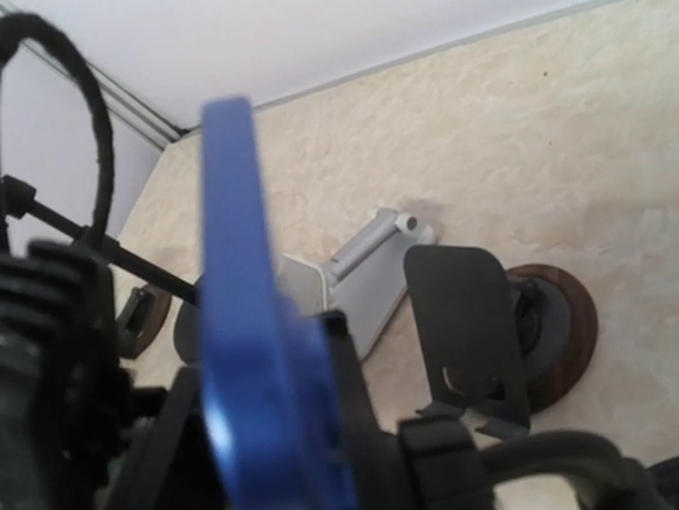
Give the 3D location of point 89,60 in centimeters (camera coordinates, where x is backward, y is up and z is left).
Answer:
(-87.2, 27.4, 34.9)

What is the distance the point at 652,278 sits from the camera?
0.328m

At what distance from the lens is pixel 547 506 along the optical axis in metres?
0.300

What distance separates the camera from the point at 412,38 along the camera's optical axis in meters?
0.628

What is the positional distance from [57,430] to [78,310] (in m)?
0.020

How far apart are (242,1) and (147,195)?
325 millimetres

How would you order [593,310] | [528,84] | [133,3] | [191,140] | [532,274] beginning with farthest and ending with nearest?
[191,140] > [133,3] > [528,84] > [532,274] > [593,310]

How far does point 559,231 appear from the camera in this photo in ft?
1.269

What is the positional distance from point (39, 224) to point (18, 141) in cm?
11.5

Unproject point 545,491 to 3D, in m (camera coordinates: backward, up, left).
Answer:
(-0.306, -0.116, -0.102)

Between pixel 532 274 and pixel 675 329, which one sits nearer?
pixel 675 329

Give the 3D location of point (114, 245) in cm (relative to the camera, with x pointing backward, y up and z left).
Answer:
(-51.1, 0.8, 18.0)

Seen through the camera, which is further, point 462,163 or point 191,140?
point 191,140

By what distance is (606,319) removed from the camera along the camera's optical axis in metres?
0.335

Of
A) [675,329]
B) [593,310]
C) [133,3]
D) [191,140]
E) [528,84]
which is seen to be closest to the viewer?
[675,329]

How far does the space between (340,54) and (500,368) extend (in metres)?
0.462

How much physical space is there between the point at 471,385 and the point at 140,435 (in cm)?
21.7

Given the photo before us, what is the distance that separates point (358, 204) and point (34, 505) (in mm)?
452

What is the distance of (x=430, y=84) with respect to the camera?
56.3 centimetres

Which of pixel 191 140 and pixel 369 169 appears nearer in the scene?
pixel 369 169

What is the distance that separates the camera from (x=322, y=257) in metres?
0.533

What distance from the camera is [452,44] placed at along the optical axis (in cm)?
59.1

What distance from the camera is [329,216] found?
0.558 meters
